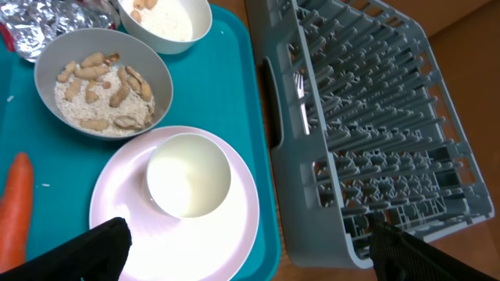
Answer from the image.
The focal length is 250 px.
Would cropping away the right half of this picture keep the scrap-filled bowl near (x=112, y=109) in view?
Yes
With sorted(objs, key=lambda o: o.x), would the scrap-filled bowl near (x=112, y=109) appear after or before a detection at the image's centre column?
Before
